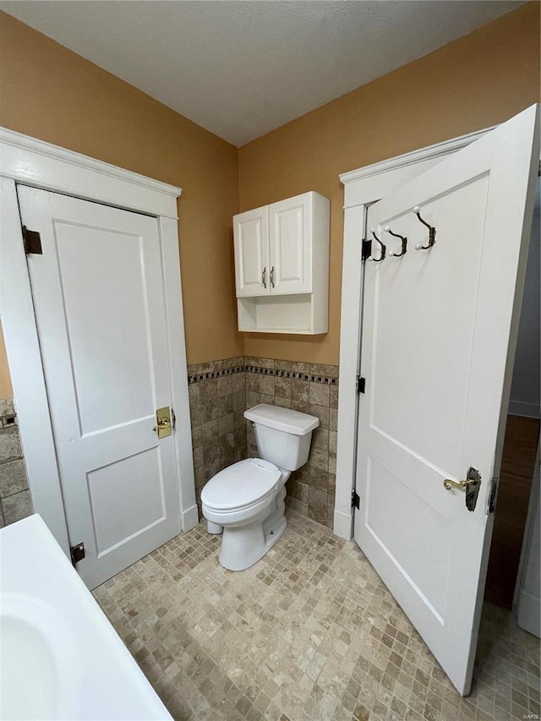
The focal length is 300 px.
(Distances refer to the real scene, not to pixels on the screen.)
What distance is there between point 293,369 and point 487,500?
119cm

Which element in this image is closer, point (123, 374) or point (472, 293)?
point (472, 293)

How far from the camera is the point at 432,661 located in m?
1.17

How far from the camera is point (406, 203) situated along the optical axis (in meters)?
1.20

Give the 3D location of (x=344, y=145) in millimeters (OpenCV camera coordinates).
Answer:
(386, -1120, 1541)

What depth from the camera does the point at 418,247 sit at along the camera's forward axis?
1116 millimetres

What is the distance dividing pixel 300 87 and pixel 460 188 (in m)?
1.04

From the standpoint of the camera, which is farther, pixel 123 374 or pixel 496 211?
pixel 123 374

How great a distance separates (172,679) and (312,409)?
4.37ft

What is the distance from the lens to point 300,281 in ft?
5.25

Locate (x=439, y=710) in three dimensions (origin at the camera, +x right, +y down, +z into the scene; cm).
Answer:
(59, 122, 103)

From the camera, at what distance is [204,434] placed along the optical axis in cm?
196

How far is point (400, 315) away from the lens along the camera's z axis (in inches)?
50.4

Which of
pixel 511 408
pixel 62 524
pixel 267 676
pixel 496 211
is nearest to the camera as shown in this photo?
pixel 496 211

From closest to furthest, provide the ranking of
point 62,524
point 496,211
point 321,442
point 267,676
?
point 496,211 → point 267,676 → point 62,524 → point 321,442

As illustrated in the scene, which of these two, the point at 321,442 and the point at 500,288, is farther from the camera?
the point at 321,442

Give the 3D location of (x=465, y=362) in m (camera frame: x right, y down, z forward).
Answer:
(0.64, 0.01, 0.97)

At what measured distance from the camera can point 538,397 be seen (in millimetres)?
3705

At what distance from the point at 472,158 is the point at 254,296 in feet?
3.89

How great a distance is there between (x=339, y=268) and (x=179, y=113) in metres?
1.22

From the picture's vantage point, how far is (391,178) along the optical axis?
138 cm

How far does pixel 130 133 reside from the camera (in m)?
1.45

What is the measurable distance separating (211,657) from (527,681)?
1205mm
